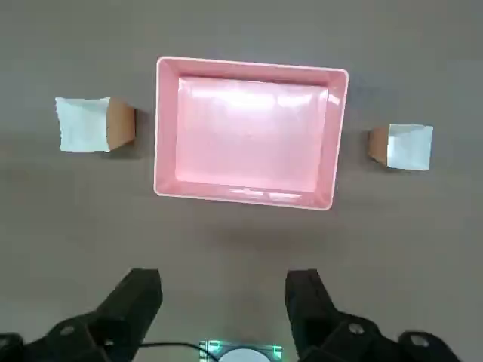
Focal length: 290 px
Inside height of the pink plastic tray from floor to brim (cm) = 9.4
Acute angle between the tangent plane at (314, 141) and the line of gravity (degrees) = 88
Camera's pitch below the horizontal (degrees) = 79
